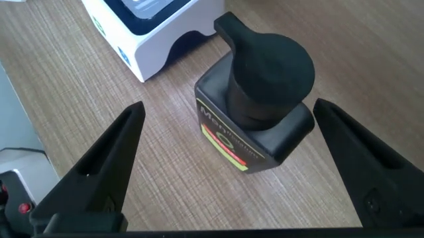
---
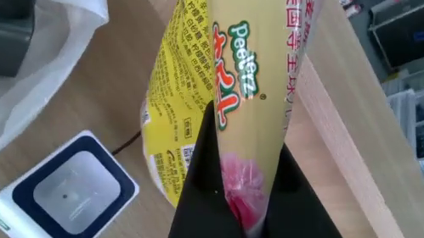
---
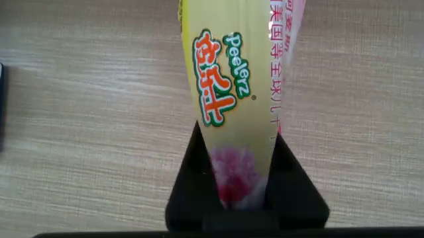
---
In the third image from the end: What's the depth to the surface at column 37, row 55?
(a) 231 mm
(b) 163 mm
(a)
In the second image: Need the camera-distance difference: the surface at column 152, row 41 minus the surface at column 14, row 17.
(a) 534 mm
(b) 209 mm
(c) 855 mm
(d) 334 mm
(b)
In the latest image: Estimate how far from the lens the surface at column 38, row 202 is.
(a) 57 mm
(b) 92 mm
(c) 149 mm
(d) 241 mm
(d)
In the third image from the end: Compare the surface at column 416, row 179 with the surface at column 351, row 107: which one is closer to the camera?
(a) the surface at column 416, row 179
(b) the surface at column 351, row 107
(a)
